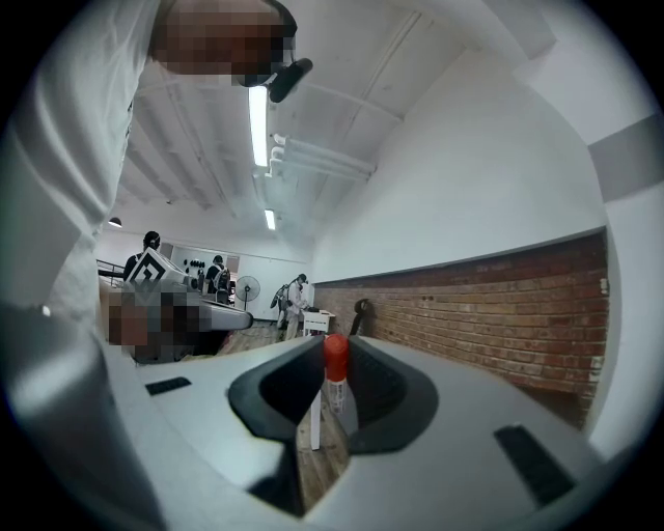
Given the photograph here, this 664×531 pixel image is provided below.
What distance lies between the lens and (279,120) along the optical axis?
1.624 metres

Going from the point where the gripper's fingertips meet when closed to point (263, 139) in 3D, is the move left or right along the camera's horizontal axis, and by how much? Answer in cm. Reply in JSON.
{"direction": "left", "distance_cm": 87.4}

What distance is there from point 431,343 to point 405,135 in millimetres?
1961

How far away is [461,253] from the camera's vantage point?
755mm

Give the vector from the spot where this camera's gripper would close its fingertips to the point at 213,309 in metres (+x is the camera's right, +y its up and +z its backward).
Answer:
(-0.160, -0.013, -0.074)

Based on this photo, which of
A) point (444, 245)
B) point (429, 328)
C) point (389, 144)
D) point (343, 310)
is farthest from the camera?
point (343, 310)

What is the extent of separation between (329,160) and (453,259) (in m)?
1.831

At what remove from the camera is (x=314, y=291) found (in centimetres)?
503.8

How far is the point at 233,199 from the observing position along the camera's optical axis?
390.4cm

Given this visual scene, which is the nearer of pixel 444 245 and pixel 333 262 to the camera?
pixel 444 245

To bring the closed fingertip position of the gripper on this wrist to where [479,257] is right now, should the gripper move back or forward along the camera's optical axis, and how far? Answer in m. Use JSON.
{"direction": "forward", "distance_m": 0.555}

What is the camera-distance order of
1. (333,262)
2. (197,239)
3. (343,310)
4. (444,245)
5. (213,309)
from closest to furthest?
(213,309) < (444,245) < (343,310) < (333,262) < (197,239)

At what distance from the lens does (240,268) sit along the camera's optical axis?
15.069ft

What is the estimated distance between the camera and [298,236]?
5.208 metres

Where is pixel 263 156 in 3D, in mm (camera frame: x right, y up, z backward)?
(-984, 1456, -1806)

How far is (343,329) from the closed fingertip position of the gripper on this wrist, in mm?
2593

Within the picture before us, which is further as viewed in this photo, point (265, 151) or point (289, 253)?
point (289, 253)

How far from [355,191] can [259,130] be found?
165.0 cm

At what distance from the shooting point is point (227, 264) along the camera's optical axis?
456.8 cm

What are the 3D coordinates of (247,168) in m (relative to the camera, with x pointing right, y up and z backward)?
(-1.819, 1.952, -2.744)

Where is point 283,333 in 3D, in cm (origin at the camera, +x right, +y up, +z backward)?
(-130.3, -182.8, -370.8)

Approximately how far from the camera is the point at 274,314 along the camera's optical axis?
4654 millimetres

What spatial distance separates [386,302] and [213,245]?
17.967 ft

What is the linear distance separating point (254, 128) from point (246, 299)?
4498 millimetres

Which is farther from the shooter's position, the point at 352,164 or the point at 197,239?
the point at 197,239

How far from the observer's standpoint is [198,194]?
11.930 ft

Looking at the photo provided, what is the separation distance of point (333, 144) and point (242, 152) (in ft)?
5.782
